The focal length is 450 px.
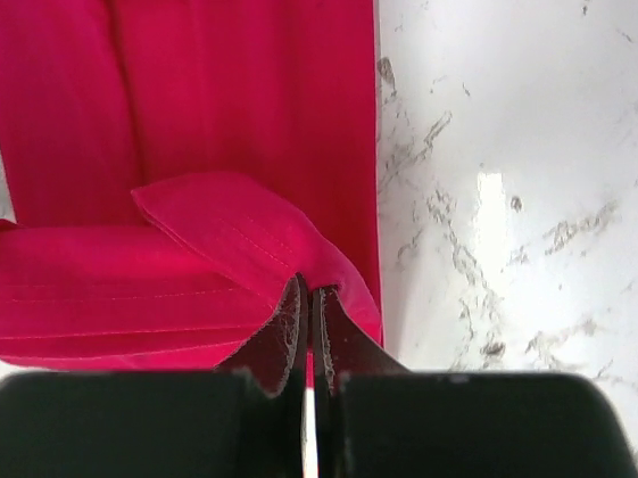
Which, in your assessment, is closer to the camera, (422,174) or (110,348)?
(110,348)

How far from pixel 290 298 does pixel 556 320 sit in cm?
17.9

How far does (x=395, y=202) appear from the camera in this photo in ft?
0.791

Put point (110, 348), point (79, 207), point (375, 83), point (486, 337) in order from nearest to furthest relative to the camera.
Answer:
1. point (110, 348)
2. point (375, 83)
3. point (486, 337)
4. point (79, 207)

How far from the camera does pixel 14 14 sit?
251 mm

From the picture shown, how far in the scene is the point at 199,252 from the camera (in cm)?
17.1

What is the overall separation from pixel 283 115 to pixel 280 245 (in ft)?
0.349

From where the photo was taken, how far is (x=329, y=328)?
0.329 ft

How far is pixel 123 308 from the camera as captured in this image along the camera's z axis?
0.179m

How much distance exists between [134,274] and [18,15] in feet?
0.609

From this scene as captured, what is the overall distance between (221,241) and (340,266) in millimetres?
46

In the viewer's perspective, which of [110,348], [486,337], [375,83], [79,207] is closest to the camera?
[110,348]

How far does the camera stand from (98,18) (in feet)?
0.795

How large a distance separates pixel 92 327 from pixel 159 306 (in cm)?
2.9

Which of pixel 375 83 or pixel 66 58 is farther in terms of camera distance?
pixel 66 58

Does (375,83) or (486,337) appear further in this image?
(486,337)

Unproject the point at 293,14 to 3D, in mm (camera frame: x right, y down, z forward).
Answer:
(-13, -113, 220)

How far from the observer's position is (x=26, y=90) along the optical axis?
26.4 centimetres

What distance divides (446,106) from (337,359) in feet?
0.579

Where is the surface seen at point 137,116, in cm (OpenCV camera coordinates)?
(-10.6, -7.1, 25.5)

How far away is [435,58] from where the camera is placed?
218mm

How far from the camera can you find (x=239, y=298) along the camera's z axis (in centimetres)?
17.2

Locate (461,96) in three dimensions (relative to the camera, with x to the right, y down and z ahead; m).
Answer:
(0.071, -0.071, 0.220)
